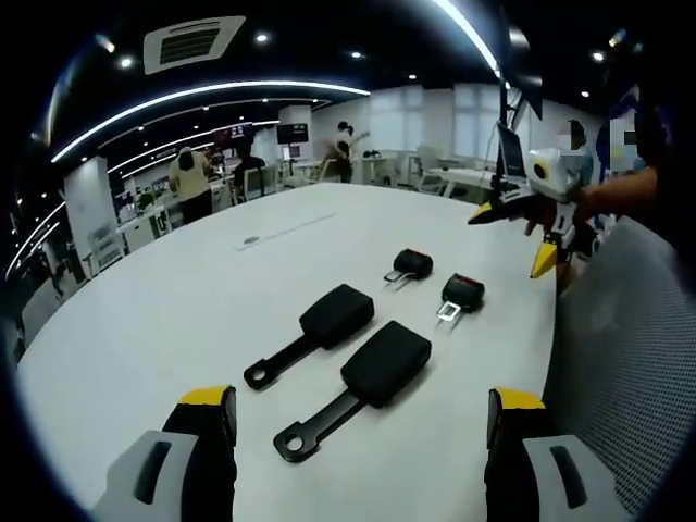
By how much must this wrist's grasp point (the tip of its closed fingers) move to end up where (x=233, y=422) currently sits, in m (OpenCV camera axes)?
(-0.058, 0.005, -0.039)

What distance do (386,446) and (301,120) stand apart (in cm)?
691.1

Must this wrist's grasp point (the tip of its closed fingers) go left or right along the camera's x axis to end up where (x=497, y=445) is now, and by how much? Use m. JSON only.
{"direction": "right", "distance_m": 0.047}

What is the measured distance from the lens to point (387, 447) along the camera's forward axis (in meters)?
0.143

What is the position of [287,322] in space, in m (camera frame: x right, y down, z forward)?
(-0.085, 0.054, 0.269)

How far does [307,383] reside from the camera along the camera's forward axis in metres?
0.197

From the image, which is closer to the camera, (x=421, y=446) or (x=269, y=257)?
(x=421, y=446)

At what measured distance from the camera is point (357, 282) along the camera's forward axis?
33.7cm

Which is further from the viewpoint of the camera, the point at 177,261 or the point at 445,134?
the point at 445,134

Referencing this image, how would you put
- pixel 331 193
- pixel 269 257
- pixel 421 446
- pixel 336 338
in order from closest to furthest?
pixel 421 446 < pixel 336 338 < pixel 269 257 < pixel 331 193

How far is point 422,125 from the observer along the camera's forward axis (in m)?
3.761

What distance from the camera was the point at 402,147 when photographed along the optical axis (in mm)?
4194

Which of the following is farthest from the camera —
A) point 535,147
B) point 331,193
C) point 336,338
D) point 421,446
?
point 535,147

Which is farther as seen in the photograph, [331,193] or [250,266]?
[331,193]

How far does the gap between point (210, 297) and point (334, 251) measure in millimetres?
235

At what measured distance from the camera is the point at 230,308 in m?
0.291

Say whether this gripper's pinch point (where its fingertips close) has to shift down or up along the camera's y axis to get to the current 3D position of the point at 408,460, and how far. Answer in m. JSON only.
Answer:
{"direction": "down", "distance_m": 0.079}

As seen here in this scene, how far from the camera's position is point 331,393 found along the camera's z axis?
0.188 m

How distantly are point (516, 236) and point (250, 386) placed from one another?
629mm

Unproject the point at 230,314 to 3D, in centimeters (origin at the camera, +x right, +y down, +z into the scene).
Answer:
(-17.4, 5.0, 28.0)

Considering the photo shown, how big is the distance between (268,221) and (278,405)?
55.0cm

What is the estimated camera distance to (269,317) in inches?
10.90

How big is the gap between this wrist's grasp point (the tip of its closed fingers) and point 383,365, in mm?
67

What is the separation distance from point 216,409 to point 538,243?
0.671 meters

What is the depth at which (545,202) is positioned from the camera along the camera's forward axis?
0.220m

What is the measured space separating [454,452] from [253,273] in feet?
1.236

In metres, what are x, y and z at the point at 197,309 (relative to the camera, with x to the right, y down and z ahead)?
(-0.243, 0.047, 0.288)
